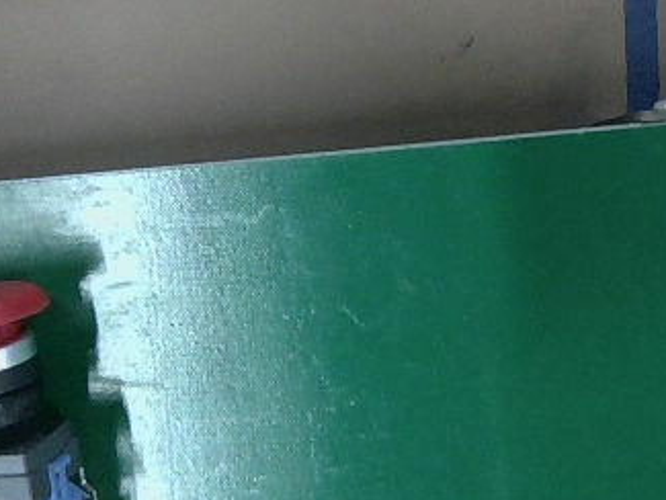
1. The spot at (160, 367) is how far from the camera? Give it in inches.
Around 10.3 inches.
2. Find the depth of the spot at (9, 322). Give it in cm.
Around 25.2 centimeters.
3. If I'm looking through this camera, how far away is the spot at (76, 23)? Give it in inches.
Around 12.8 inches.
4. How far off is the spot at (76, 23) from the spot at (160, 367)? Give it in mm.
Around 132 millimeters.
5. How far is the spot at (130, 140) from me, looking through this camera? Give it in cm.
Around 32.7 centimeters.
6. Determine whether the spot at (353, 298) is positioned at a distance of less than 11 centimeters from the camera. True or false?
False.
